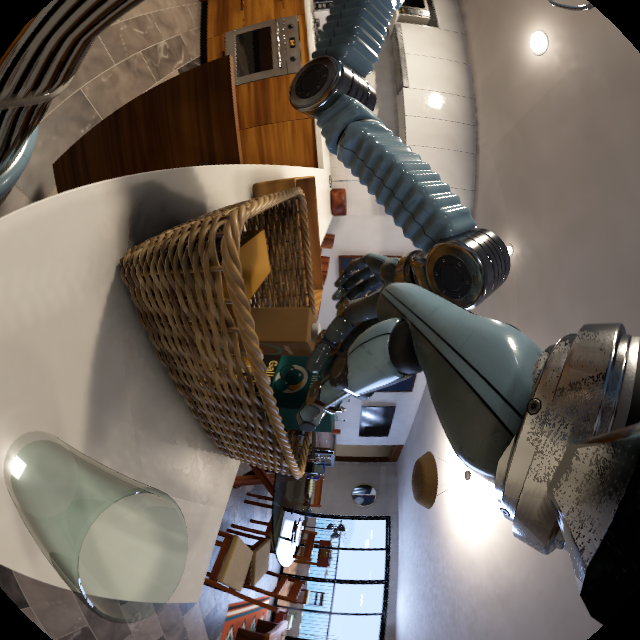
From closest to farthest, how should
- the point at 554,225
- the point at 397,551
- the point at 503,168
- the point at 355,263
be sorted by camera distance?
the point at 355,263 < the point at 554,225 < the point at 503,168 < the point at 397,551

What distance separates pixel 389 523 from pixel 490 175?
5.783m

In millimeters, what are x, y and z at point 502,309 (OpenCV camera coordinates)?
(1323, -76, 1488)

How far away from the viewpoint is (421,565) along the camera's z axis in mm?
2024

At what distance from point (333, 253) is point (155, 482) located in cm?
253.8

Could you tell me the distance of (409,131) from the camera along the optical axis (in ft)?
5.042

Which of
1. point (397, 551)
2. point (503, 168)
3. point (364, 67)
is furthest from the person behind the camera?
point (397, 551)

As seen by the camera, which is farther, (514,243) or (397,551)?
(397,551)

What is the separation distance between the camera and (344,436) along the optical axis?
445.8 cm

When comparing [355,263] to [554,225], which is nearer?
[355,263]

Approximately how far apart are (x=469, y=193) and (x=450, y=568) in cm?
357.3

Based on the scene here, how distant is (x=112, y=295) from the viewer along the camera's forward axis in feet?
0.527

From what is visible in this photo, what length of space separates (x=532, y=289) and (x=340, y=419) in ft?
12.110

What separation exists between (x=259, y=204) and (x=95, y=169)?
802mm

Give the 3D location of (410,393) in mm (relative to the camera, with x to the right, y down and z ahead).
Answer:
(1395, 1133, 3590)

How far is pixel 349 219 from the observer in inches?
91.76

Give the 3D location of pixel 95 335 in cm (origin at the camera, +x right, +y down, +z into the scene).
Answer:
(-17.8, 1.2, 14.3)

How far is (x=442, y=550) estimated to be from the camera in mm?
1666

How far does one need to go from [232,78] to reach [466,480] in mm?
2797

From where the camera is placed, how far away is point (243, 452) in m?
0.289

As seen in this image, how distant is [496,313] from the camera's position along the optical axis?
1.577 meters

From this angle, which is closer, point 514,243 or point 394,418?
point 514,243

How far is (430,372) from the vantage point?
0.076 m
